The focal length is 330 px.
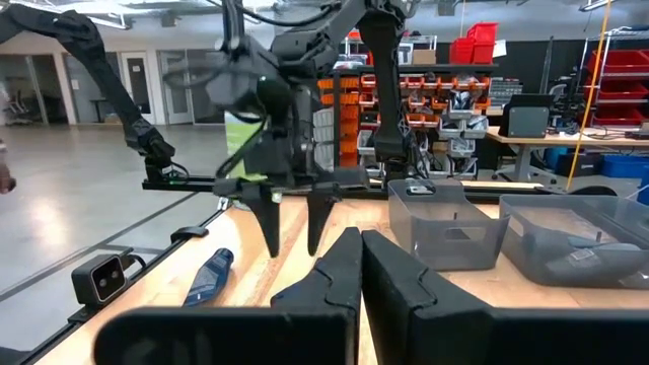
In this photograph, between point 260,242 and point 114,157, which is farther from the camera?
point 114,157

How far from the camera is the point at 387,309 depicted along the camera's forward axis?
0.07 m

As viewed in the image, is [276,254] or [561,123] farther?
[561,123]

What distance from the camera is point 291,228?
23.83 inches

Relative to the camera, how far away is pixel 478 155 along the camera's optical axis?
2.33 m

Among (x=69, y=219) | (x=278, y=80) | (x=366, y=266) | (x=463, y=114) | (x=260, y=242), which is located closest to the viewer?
(x=366, y=266)

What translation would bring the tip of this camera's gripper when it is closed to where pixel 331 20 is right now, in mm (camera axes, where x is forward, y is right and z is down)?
(284, -4, -215)

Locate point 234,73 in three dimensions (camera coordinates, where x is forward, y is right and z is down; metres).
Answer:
(0.307, -0.085, -0.104)

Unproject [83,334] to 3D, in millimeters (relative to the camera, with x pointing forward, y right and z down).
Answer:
(346, -256, 158)

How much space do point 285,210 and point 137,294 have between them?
333mm

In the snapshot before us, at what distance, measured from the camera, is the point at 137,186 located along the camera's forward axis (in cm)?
354.9

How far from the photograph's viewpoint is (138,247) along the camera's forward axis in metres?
2.24

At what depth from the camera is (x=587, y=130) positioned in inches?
90.47

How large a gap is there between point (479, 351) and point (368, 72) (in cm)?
258.5

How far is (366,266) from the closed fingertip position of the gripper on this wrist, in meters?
0.02

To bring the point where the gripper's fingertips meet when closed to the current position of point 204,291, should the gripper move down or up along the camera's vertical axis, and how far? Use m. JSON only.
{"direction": "down", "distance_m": 0.108}

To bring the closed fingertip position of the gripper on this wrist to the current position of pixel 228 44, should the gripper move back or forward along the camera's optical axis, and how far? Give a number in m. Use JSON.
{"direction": "forward", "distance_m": 0.205}

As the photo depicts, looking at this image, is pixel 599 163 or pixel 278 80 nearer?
pixel 278 80

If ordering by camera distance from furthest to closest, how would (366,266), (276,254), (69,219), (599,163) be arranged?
(599,163), (69,219), (276,254), (366,266)

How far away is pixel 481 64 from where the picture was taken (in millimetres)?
2013

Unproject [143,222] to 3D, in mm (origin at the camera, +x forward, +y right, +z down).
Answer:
(2617, -1450, 300)

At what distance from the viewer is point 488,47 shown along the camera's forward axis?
1.97 meters

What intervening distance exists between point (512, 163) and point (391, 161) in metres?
3.27

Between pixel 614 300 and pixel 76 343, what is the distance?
60.9 centimetres

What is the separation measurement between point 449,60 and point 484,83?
0.30 m

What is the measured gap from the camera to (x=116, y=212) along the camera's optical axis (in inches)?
111.53

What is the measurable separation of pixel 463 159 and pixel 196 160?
2.43 metres
